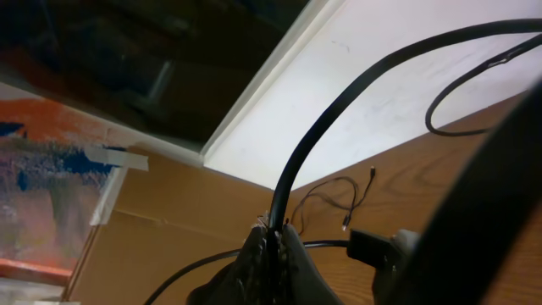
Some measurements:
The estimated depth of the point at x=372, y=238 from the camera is 195 mm.
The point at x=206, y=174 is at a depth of 1001 mm.
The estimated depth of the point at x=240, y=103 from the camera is 676 mm.
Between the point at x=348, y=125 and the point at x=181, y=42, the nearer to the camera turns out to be the point at x=348, y=125.
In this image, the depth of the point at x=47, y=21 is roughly 933 mm.
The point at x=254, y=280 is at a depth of 63 mm.
